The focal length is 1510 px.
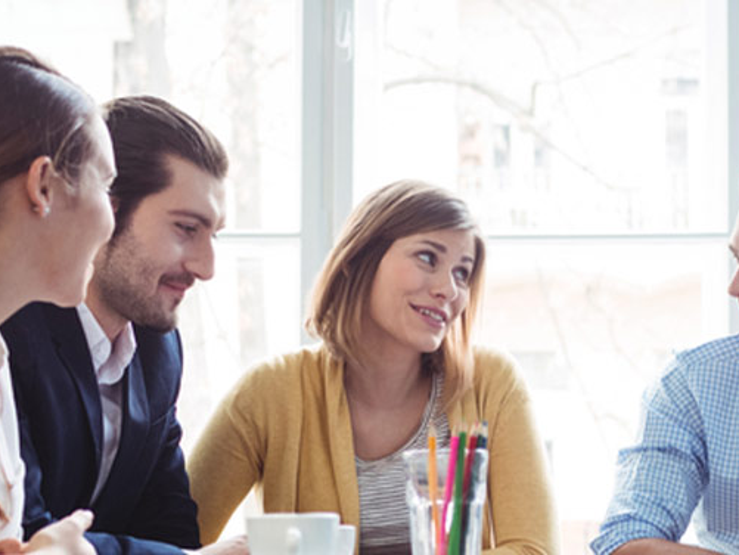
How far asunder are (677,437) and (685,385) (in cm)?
11

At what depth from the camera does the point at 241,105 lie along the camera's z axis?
3216 mm

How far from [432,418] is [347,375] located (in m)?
0.16

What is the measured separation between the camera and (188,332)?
320 centimetres

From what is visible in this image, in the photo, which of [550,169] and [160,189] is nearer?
[160,189]

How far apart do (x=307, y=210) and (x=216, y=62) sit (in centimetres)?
38

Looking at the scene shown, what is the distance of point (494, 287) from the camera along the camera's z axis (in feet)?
10.3

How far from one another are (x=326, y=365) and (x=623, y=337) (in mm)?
846

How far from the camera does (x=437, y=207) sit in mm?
2465

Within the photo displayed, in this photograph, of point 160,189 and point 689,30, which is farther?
point 689,30

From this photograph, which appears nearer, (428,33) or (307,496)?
(307,496)

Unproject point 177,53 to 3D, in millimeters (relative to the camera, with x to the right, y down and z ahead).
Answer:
(-394, -466, 3242)

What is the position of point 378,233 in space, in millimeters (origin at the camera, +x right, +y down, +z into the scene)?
(16, -71, 2484)

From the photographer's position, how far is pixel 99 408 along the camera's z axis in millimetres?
2129

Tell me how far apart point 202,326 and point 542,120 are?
823 mm

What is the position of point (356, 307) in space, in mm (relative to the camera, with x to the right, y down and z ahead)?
(-20, 49, 2481)

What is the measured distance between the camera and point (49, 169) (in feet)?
4.75

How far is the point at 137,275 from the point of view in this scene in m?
2.24

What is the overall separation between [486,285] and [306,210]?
46 centimetres

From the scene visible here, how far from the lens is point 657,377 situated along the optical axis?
8.20 feet

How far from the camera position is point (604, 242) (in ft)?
10.1
